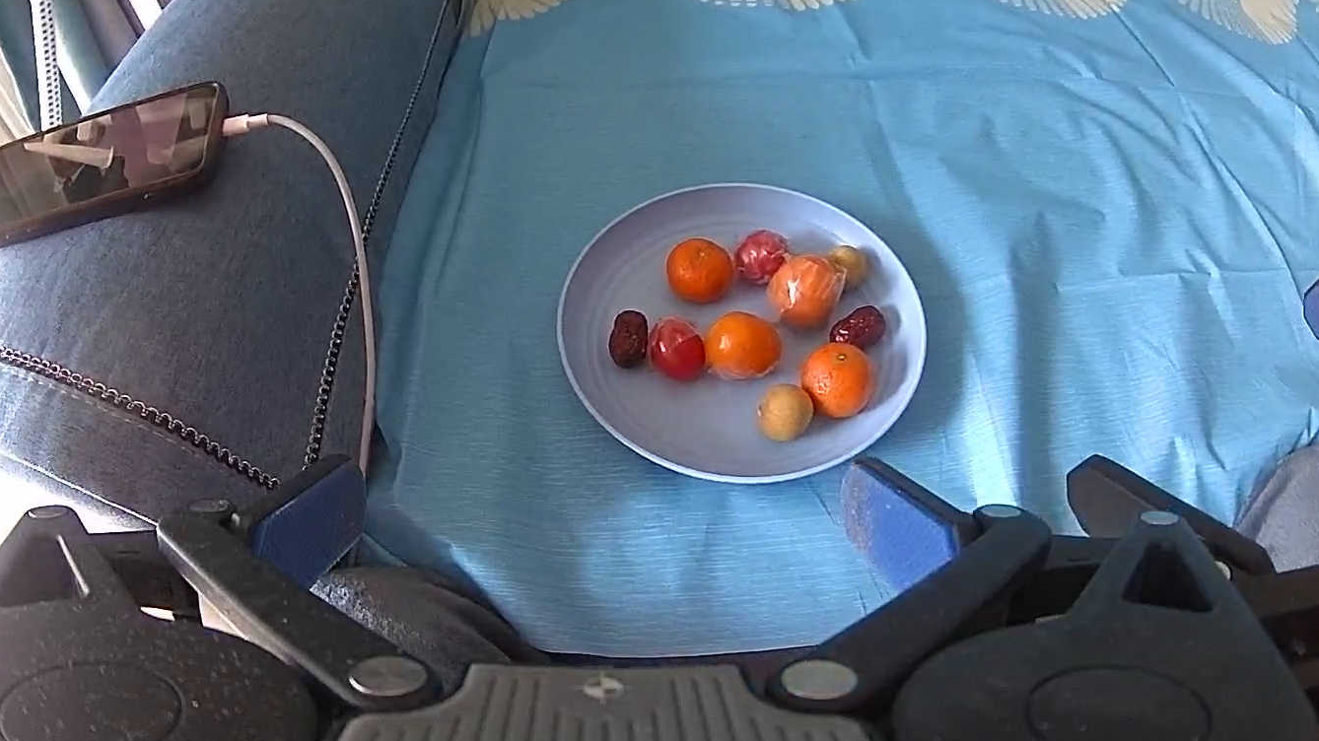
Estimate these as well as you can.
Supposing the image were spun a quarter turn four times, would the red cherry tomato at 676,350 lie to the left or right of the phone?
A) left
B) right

B) right

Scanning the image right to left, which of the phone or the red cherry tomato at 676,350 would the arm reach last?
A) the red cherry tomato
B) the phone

B) the phone

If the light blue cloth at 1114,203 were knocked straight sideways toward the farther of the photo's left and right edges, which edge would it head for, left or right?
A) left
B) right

A) left

